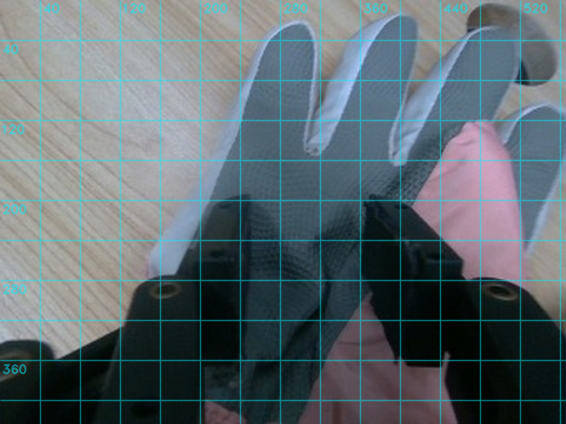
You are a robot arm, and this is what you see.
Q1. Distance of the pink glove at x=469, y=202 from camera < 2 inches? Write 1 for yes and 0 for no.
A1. 0

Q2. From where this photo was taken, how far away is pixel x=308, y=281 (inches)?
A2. ~3.8 inches

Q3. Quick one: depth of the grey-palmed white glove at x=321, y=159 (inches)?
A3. ~4.0 inches

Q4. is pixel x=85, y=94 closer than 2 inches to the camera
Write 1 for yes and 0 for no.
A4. 0

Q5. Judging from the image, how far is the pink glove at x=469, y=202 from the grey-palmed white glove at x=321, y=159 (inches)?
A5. ~1.6 inches

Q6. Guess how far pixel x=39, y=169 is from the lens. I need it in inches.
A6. ~4.7 inches

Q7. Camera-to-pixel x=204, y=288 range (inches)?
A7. ~2.8 inches

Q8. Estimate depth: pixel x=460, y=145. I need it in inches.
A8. ~4.1 inches

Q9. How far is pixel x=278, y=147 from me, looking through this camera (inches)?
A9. ~3.9 inches

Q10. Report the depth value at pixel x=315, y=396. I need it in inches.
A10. ~3.7 inches

